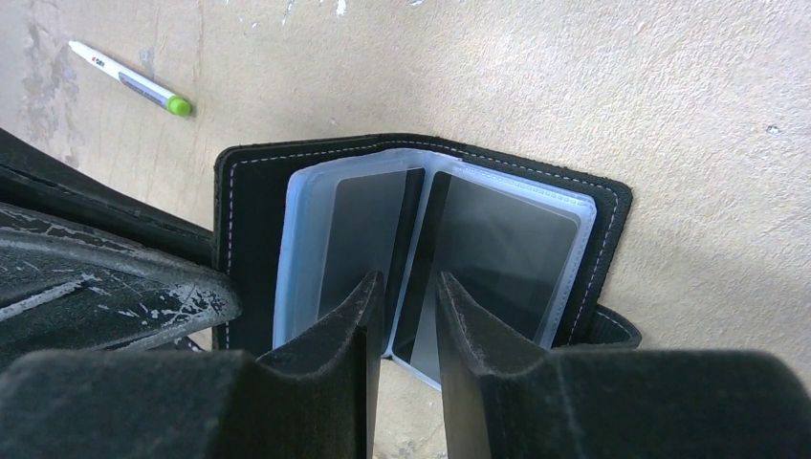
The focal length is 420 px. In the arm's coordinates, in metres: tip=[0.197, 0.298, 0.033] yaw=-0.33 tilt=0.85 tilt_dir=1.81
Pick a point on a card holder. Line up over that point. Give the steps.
Card holder: pixel (257, 167)
Going straight down, the gripper lands at: (427, 269)
Offset right in the picture ≈ -0.018 m
Offset up in the picture ≈ 0.040 m
Picture right, in the arm's axes = (cos(yaw), sin(yaw)) = (cos(-0.33), sin(-0.33)) = (0.946, -0.324)
Picture up, in the arm's axes = (-sin(yaw), cos(yaw)) = (0.324, 0.946)
Move = offset right × picture right + offset up × picture up = -0.018 × (0.946, -0.324) + 0.040 × (0.324, 0.946) = (-0.004, 0.044) m
Goal = tip + move = (0.197, 0.298) + (-0.004, 0.044) = (0.193, 0.342) m
Distance to move = √((-0.004)² + 0.044²) = 0.044 m
Lined up before moving (within 0.02 m)? 0.044 ≥ 0.02, so no
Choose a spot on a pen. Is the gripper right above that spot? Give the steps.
Pen: pixel (156, 93)
Going straight down, the gripper lands at: (427, 269)
Offset right in the picture ≈ -0.176 m
Offset up in the picture ≈ 0.077 m
Picture right, in the arm's axes = (cos(yaw), sin(yaw)) = (cos(-0.33), sin(-0.33)) = (0.946, -0.324)
Picture up, in the arm's axes = (-sin(yaw), cos(yaw)) = (0.324, 0.946)
Move = offset right × picture right + offset up × picture up = -0.176 × (0.946, -0.324) + 0.077 × (0.324, 0.946) = (-0.142, 0.130) m
Goal = tip + move = (0.197, 0.298) + (-0.142, 0.130) = (0.055, 0.428) m
Distance to move = √((-0.142)² + 0.130²) = 0.193 m
Lined up (within 0.02 m)? 0.193 ≥ 0.02, so no
